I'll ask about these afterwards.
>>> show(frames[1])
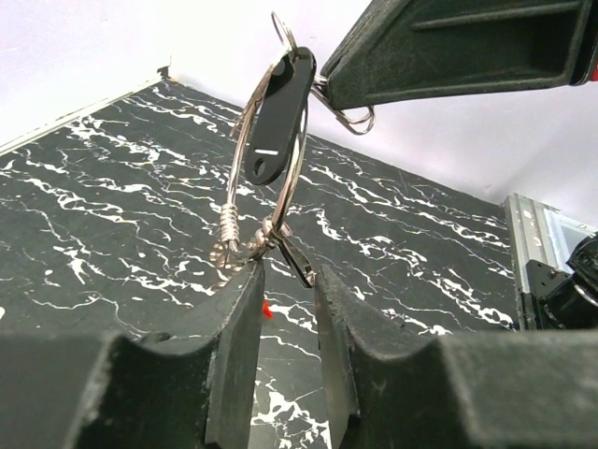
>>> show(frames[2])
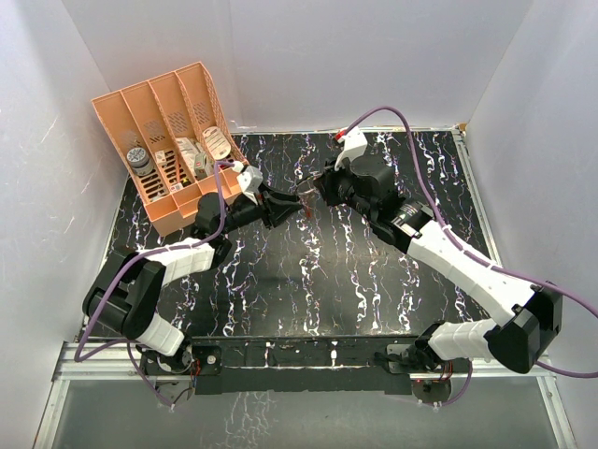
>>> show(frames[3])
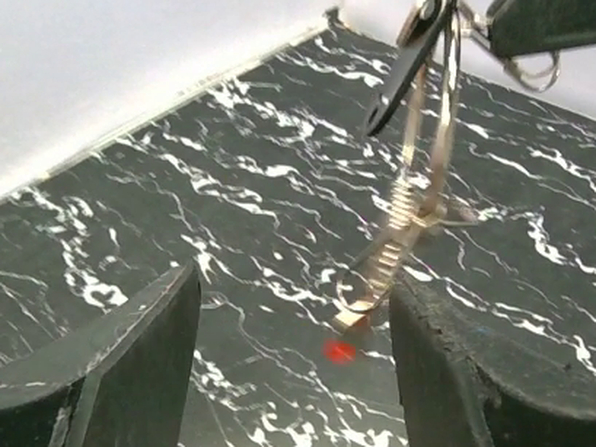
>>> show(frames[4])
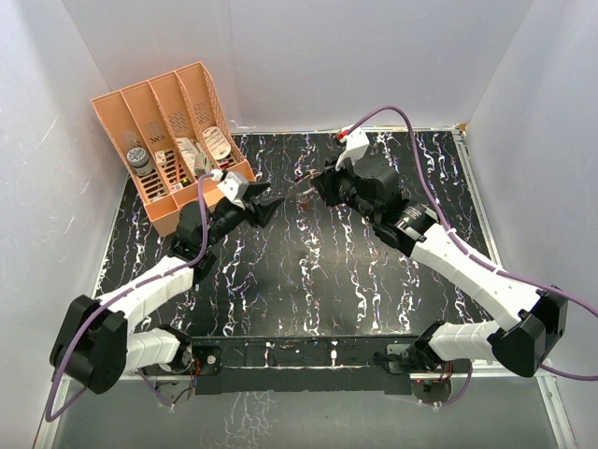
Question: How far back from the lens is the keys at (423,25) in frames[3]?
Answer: Close to 16.0 cm.

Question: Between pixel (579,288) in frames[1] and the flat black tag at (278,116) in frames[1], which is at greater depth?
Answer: It would be pixel (579,288) in frames[1].

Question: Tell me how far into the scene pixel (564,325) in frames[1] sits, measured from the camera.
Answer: Approximately 44.7 cm.

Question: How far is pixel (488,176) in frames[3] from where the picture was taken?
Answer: The camera is 58.9 cm from pixel (488,176) in frames[3].

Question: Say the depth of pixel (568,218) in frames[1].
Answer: Pixel (568,218) in frames[1] sits about 66.7 cm away.

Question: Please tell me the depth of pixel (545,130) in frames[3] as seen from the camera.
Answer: I'd say 65.0 cm.

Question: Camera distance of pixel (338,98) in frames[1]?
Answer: Roughly 12.9 cm from the viewpoint.

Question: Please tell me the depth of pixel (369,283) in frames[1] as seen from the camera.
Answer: Looks like 45.0 cm.

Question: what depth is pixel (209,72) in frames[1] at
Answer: It's 76.4 cm away.

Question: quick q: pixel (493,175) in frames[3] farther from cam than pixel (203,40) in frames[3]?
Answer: nope

